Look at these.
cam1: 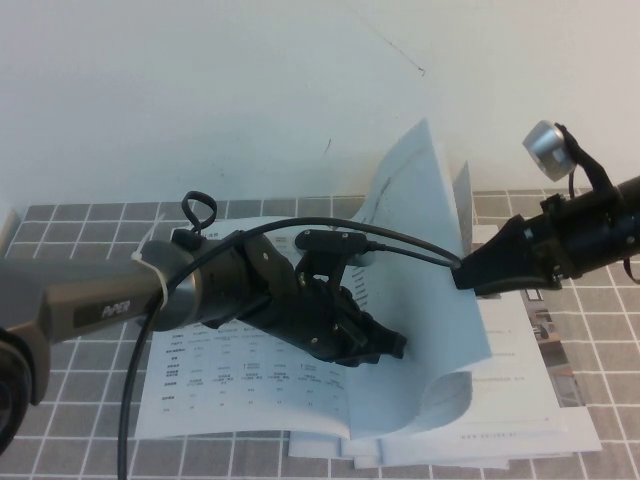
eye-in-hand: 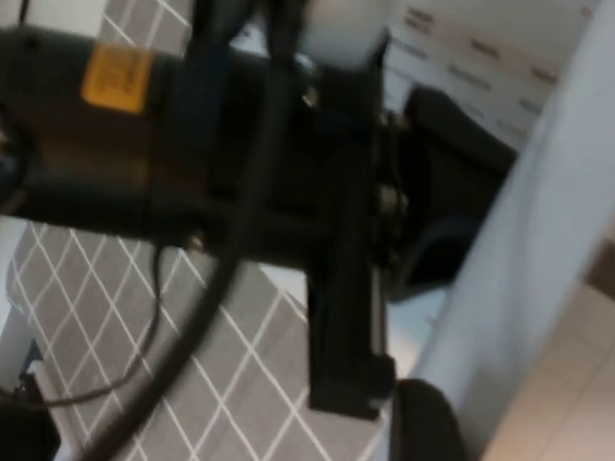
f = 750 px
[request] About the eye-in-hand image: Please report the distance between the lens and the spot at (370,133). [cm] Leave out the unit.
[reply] 22.1
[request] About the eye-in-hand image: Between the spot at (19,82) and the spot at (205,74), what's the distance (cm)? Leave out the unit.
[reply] 5.0
